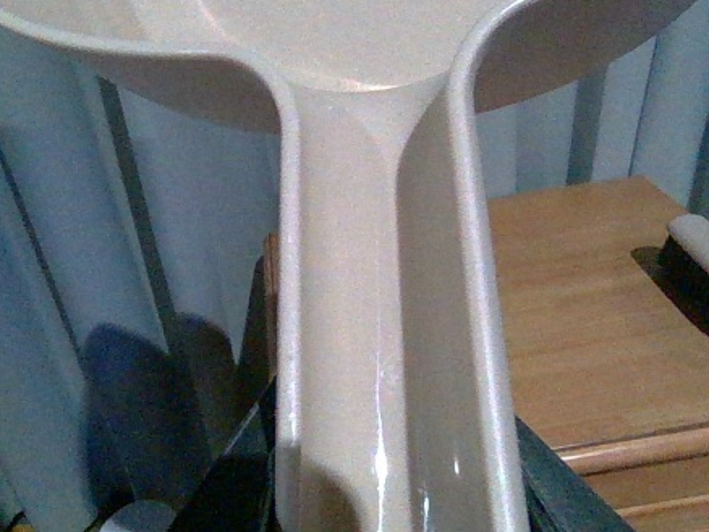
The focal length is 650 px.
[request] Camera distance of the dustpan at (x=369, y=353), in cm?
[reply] 9.6 cm
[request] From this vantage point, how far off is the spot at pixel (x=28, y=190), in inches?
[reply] 27.1 in
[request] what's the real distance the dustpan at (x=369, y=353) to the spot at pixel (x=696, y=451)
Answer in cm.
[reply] 49.0 cm
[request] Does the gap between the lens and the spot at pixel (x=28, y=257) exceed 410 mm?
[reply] yes
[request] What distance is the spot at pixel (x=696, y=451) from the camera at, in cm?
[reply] 49.5 cm
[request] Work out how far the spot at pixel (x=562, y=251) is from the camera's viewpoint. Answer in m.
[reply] 0.703 m
